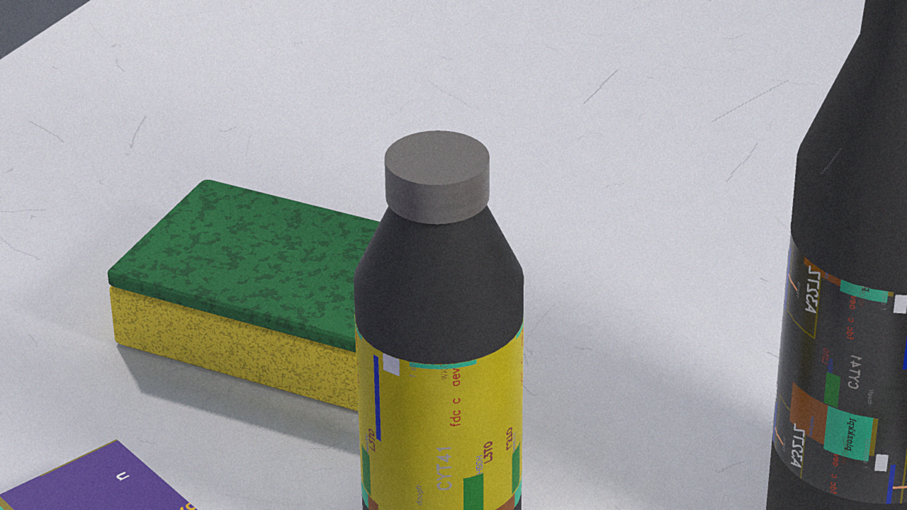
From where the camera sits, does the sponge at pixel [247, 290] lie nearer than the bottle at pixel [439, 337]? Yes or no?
No
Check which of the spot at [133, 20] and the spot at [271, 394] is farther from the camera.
The spot at [133, 20] is farther.
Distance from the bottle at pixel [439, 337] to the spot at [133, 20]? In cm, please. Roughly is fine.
Around 40 cm.
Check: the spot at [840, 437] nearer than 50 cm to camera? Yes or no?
No
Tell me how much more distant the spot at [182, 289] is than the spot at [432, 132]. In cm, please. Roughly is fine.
Close to 12 cm.
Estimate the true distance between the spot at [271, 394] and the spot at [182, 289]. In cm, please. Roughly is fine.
Around 5 cm.
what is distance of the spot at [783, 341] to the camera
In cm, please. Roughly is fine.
Around 68 cm.
